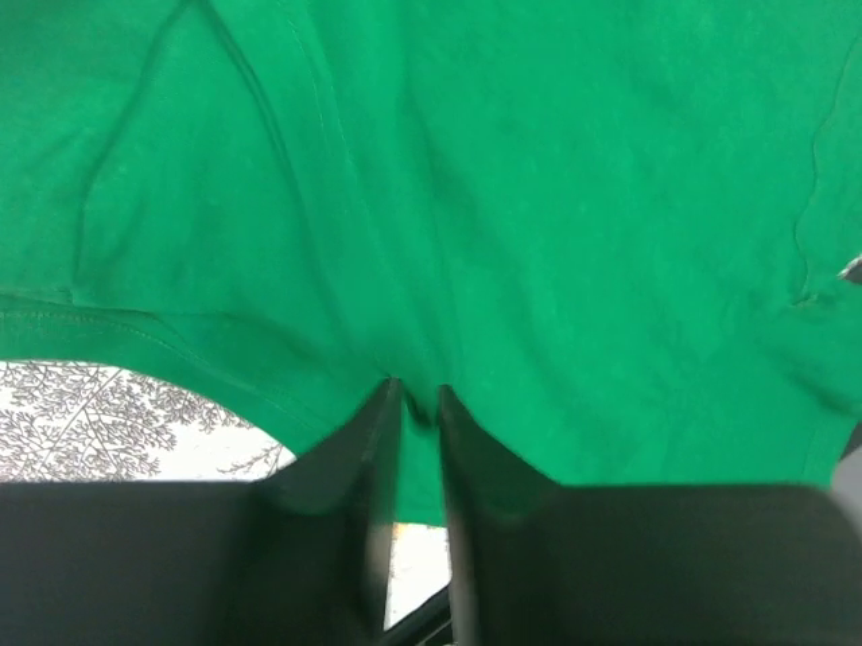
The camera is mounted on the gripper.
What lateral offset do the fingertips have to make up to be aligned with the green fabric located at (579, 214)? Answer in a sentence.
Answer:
The left-right offset of the green fabric with respect to the end effector is 0.069 meters right.
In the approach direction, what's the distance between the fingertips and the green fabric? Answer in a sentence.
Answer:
Counting only the direction the gripper points, the green fabric is ahead of the jaw tips by 0.101 meters.
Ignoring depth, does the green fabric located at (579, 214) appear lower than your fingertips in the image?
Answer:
No.
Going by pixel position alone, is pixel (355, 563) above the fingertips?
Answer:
No.
